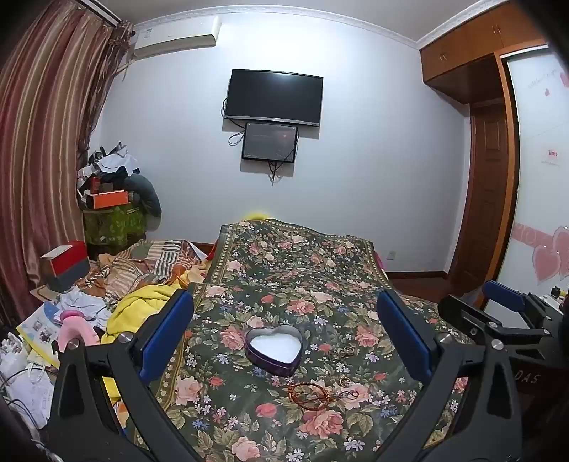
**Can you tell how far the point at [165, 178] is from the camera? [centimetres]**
About 159.8 centimetres.

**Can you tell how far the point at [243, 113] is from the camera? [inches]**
About 57.5 inches.

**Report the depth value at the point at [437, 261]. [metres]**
About 2.003 metres.

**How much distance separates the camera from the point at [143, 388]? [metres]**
About 0.045 metres.

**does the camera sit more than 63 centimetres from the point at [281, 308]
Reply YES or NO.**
NO.

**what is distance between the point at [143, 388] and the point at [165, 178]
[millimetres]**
About 1881 millimetres.

